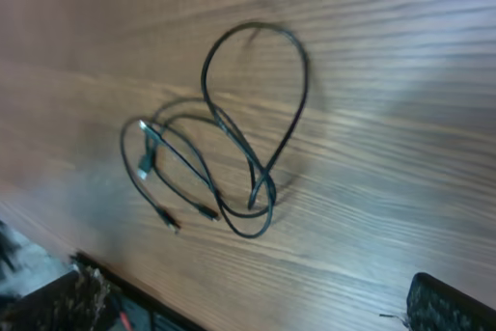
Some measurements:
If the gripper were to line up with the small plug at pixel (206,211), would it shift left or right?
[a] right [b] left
[b]
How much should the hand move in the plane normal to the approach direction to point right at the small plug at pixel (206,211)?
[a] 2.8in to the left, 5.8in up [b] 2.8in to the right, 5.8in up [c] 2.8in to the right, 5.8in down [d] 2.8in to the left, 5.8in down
[d]
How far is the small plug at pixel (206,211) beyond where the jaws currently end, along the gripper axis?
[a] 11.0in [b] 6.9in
[a]
